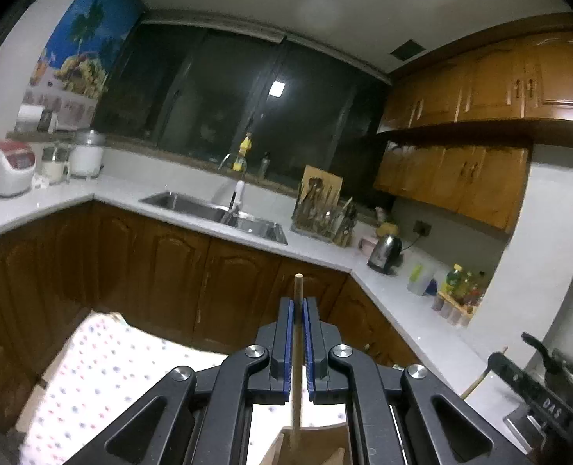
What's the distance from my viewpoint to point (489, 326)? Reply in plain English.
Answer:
The depth is 0.63 metres.
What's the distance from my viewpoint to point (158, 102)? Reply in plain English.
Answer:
The depth is 1.50 metres.
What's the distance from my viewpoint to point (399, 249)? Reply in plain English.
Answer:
The depth is 1.27 metres.
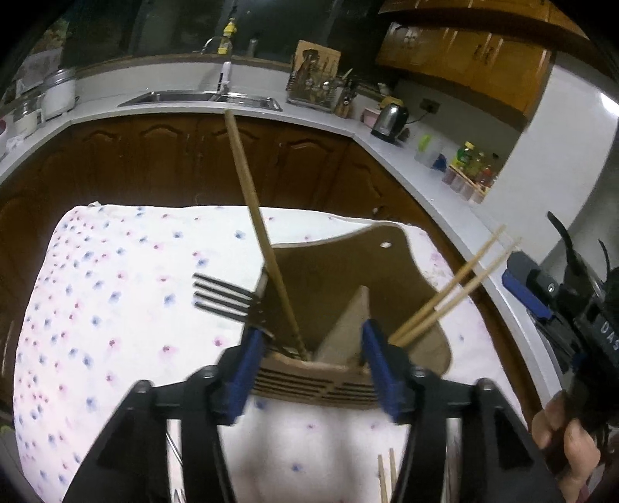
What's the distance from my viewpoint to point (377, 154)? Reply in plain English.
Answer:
The depth is 0.85 metres.
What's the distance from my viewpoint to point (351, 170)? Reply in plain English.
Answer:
The depth is 1.07 metres.
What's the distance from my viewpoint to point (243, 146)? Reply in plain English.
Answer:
The depth is 0.94 metres.
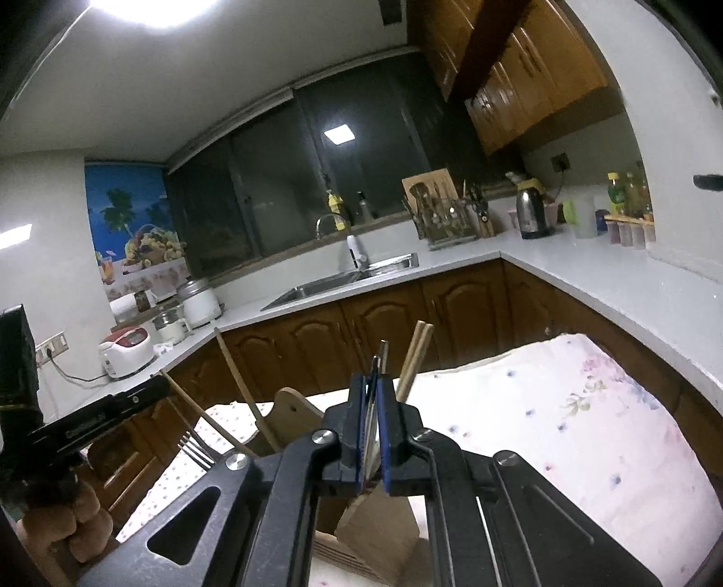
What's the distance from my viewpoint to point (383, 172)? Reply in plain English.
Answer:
The depth is 1.67 metres.
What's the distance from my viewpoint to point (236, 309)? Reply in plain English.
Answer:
The depth is 1.80 metres.
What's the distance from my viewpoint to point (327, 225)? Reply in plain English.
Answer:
The depth is 1.76 metres.
